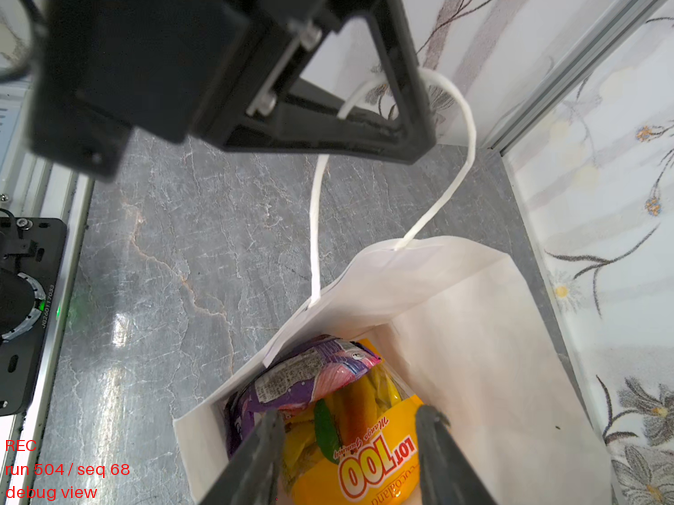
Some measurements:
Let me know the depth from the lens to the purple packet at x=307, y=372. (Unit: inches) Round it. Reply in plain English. The z-distance from the camera to the purple packet at x=307, y=372 is 10 inches.
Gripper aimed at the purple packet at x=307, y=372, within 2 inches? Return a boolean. False
